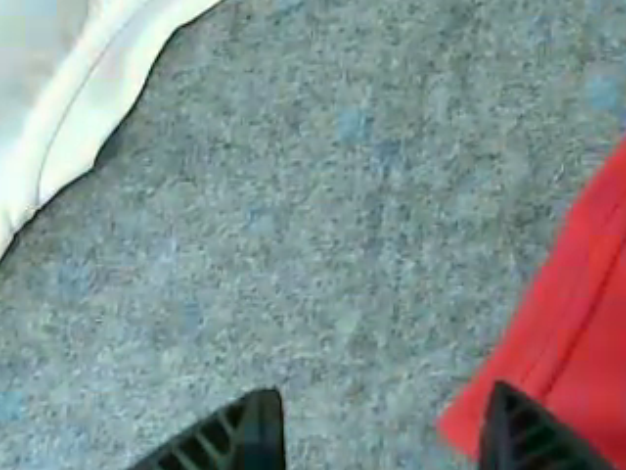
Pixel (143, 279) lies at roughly 0.274 m from the camera.
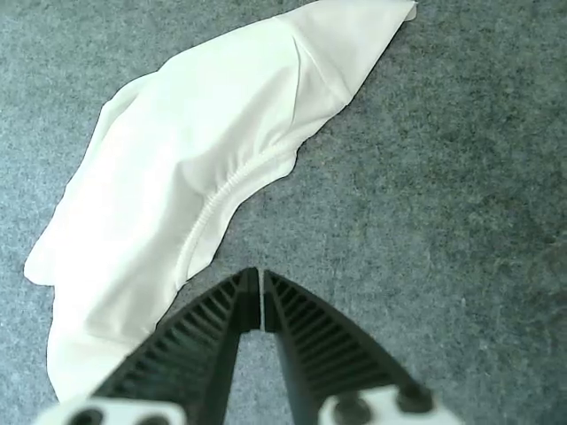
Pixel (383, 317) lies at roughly 0.285 m from the camera.
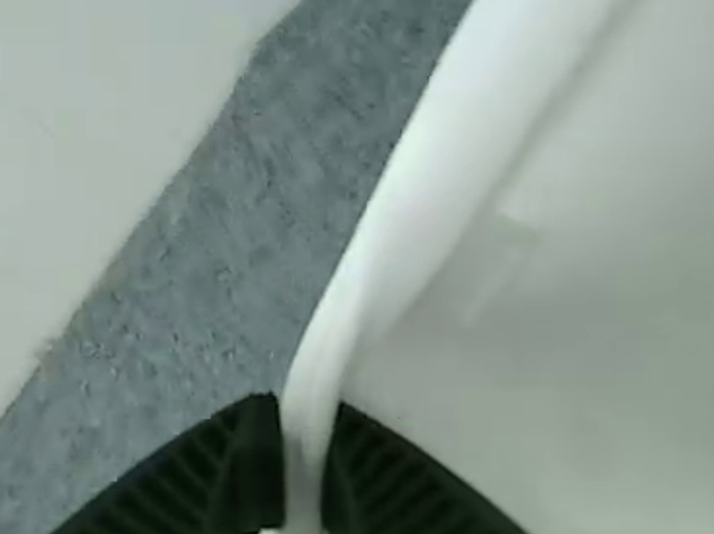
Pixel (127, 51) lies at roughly 0.336 m from the camera.
